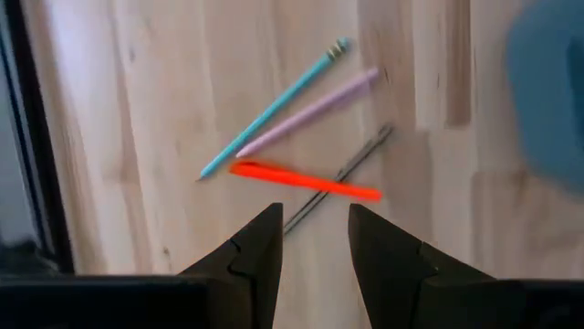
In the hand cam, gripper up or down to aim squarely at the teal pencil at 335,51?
up
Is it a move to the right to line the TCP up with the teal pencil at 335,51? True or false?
true
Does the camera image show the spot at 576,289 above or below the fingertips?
below
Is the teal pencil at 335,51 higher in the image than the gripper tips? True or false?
true
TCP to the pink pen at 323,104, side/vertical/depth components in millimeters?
15 mm right, 18 mm up, 168 mm forward
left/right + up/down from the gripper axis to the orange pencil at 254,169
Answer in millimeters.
48 mm left, 41 mm down
